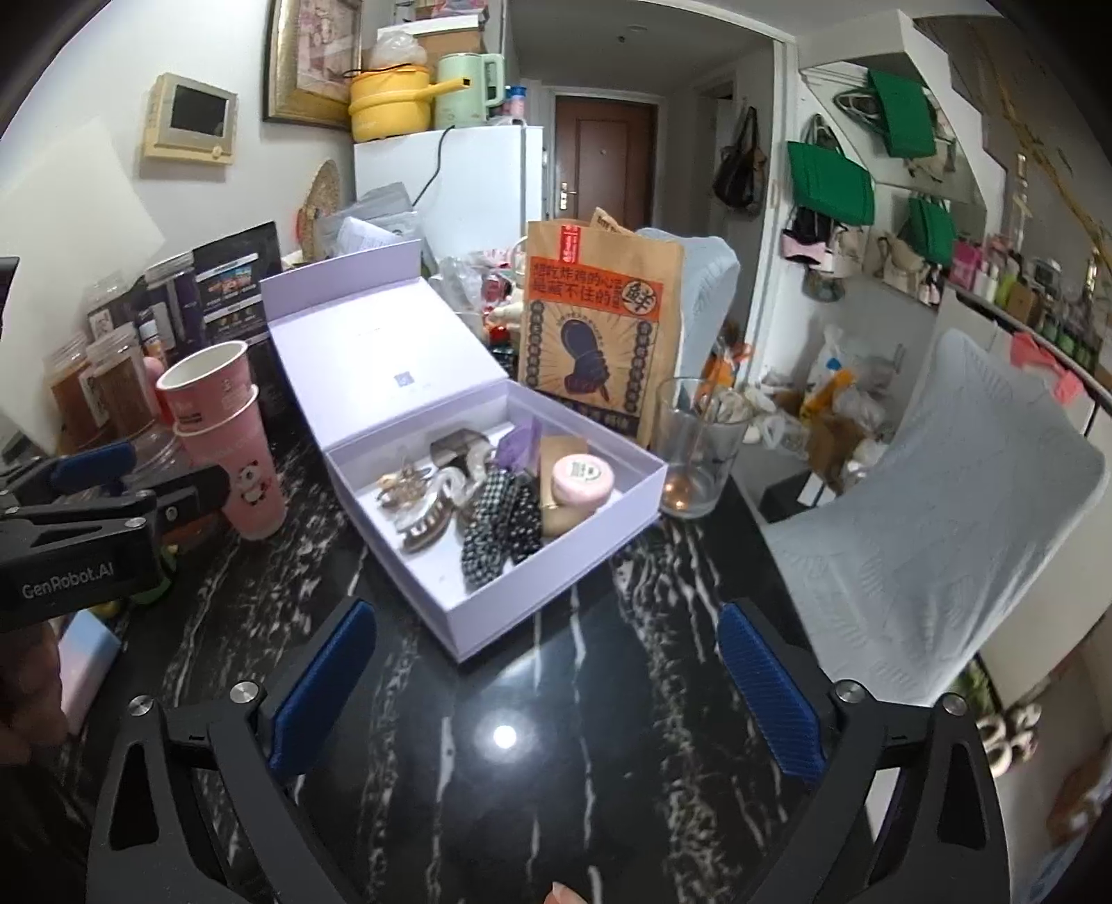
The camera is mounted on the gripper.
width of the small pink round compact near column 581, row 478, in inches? 1.9 in.
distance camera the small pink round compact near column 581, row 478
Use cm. 32.8 cm.
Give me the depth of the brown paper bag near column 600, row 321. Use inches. 15.7 in.
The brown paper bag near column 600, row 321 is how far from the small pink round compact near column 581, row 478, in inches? 6.7 in.
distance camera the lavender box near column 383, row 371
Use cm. 42.9 cm.
